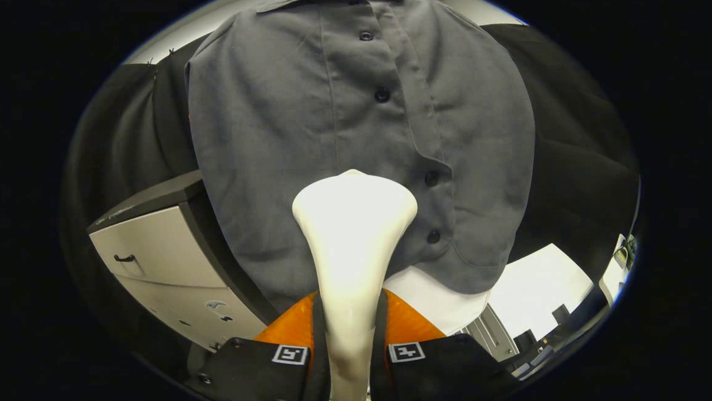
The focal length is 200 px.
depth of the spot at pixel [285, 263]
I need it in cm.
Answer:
20.0
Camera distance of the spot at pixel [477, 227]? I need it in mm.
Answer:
219
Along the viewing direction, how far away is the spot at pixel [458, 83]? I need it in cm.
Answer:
17.2
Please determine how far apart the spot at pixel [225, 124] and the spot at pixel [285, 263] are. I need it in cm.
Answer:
18.1
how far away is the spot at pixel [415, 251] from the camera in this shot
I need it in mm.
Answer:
223
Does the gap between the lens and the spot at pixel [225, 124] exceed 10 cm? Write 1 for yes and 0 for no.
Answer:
1
